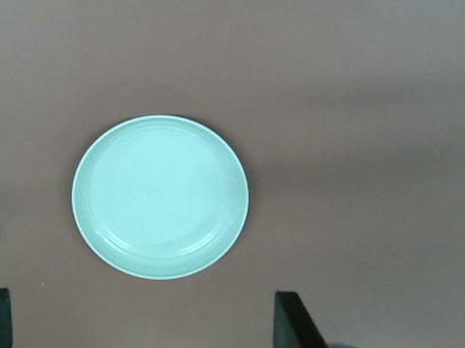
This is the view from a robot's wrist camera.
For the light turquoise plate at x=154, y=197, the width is 197 millimetres.
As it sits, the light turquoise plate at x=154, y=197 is 20 millimetres tall.
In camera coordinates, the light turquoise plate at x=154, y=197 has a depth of 524 millimetres.
